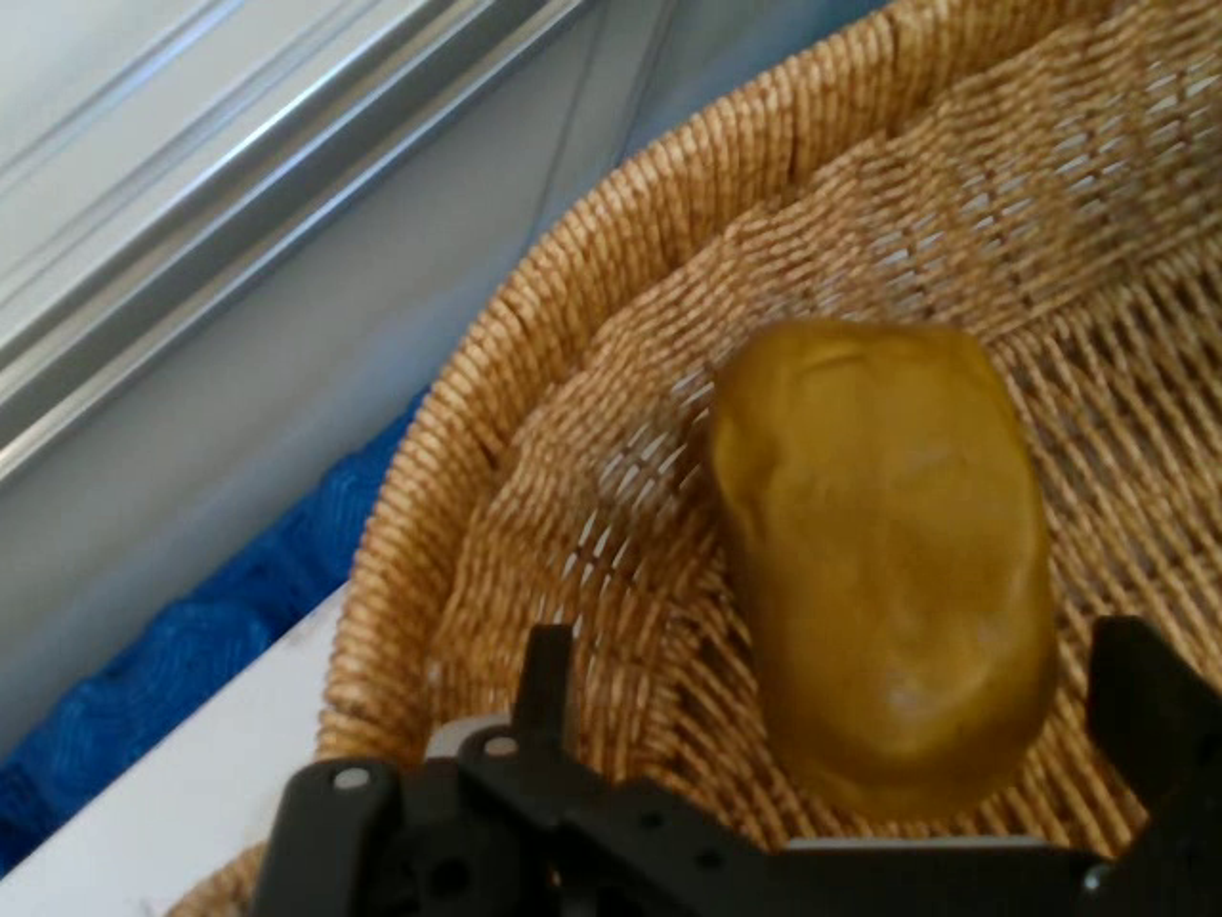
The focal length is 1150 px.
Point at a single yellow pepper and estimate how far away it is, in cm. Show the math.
Pixel: (883, 595)
Endpoints: (844, 321), (942, 818)
Span in pixels = √((942 − 844)² + (818 − 321)²) = 507 px
Real span ≈ 8.3 cm
Distance = focal length × real span / span in pixels = 1150 × 8.3 / 507 = 18.8 cm
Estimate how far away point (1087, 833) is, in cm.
21.6
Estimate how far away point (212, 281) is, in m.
0.363
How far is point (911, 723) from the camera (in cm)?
17.8
